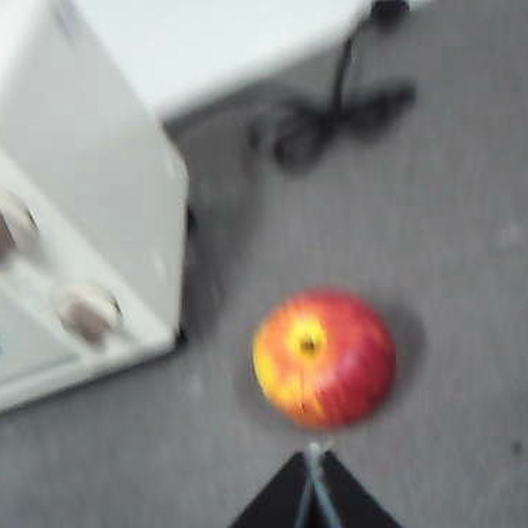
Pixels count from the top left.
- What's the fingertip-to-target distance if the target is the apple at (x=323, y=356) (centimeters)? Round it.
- 19 cm
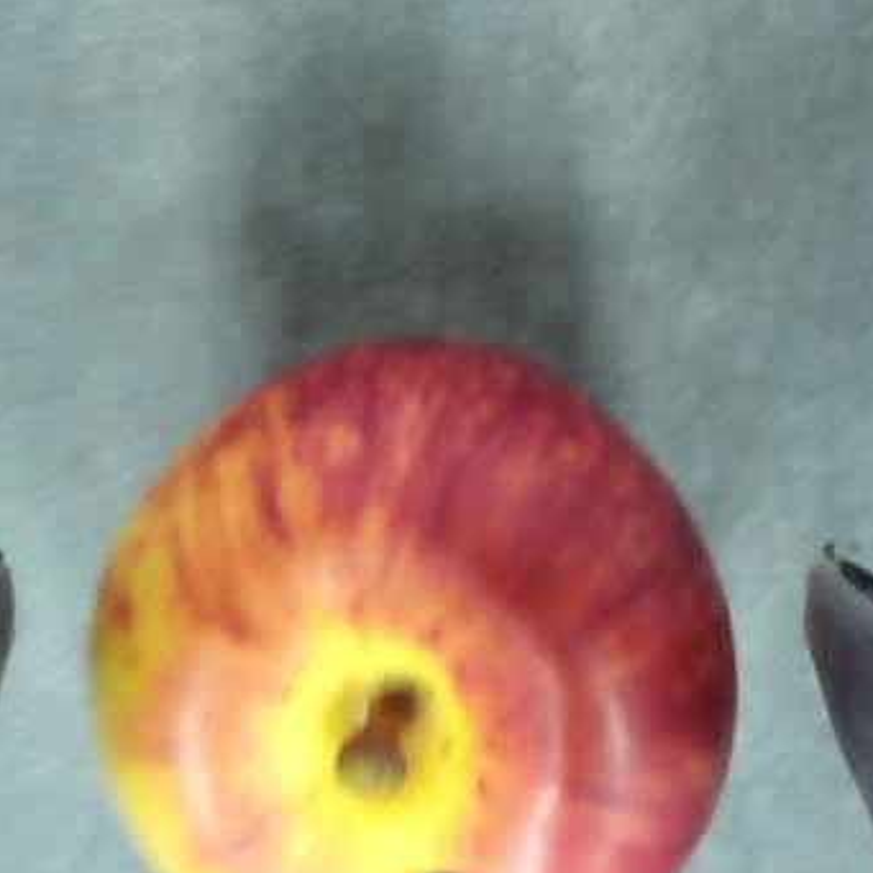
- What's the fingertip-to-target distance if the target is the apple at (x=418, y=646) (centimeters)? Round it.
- 2 cm
